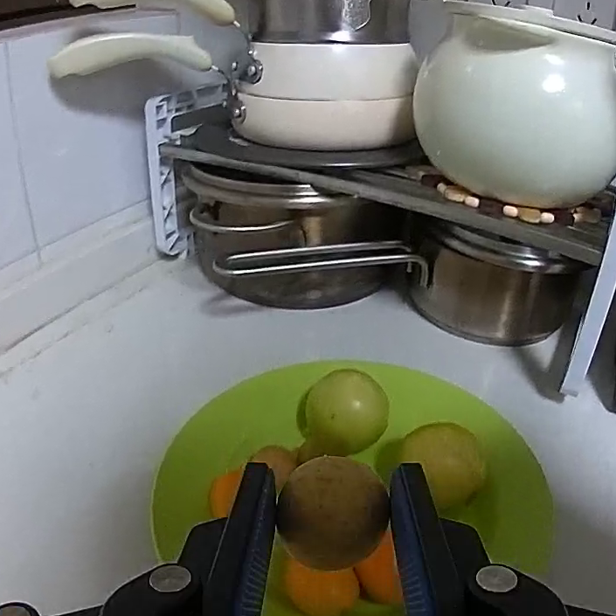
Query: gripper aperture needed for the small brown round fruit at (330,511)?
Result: 1.0 inches.
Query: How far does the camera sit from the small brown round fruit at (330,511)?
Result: 4.5 inches.
